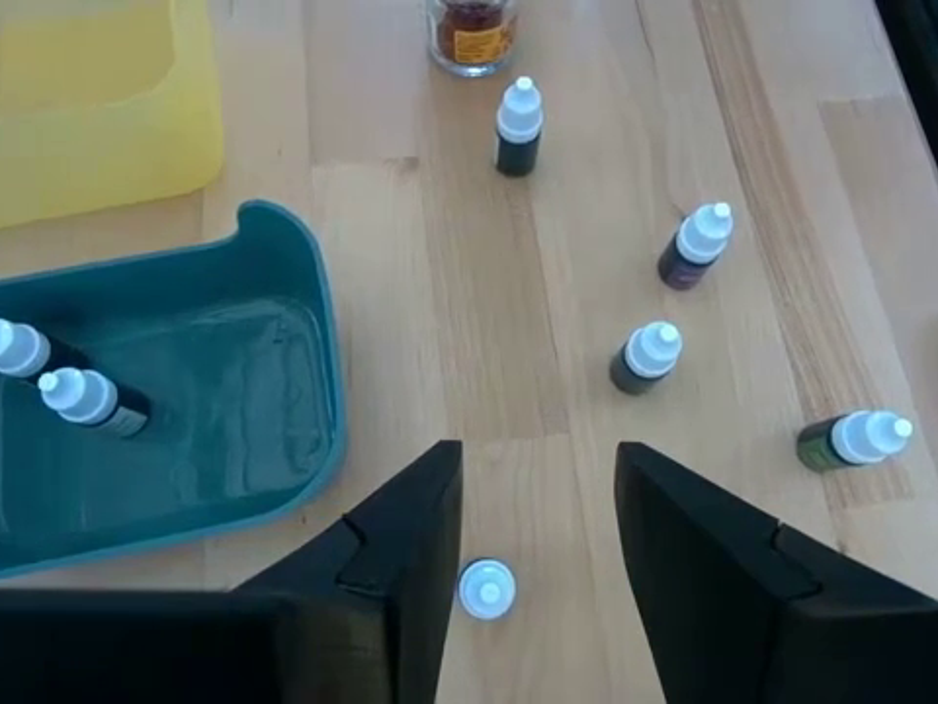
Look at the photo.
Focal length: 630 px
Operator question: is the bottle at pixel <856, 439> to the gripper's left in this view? no
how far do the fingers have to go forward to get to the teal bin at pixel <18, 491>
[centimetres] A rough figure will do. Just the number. 10
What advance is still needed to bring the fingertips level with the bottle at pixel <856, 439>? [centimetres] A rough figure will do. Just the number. 10
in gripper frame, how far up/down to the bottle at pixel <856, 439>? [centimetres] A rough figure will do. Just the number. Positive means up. -4
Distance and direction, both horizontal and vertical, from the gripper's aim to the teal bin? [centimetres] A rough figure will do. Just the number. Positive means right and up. -18, -7
